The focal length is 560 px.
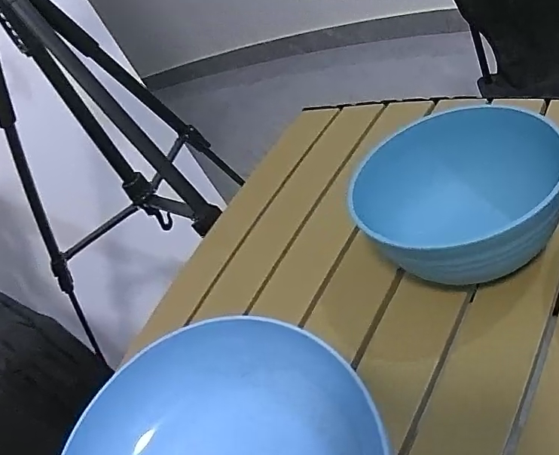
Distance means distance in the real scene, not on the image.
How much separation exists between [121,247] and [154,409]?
938mm

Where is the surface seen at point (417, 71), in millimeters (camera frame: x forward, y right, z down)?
(1738, 422, -519)

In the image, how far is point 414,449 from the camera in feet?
0.97

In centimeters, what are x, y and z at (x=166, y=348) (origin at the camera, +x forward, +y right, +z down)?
(19.9, -4.2, 4.2)

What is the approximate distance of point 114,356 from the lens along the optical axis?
42.63 inches

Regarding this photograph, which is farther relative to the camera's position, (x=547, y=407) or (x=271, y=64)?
(x=271, y=64)

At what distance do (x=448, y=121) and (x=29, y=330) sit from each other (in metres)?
0.48

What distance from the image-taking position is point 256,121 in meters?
1.99

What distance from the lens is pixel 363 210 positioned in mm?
376

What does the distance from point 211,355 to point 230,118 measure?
6.548 feet

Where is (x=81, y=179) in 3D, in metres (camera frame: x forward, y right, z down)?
(1.019, -0.375, -0.103)

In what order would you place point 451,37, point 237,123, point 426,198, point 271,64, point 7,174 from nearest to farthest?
point 426,198 → point 7,174 → point 451,37 → point 237,123 → point 271,64

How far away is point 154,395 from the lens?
201 mm

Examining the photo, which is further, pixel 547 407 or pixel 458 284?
pixel 458 284

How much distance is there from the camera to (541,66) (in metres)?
0.89

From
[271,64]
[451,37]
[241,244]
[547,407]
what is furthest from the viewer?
[271,64]

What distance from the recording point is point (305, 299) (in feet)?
1.42

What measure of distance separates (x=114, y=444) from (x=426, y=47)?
189.2cm

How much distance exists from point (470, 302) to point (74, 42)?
66.7cm

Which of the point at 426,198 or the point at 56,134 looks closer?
the point at 426,198

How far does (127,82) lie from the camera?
837 millimetres

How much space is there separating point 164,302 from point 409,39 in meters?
1.73

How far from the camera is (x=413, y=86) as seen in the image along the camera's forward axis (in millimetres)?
1673
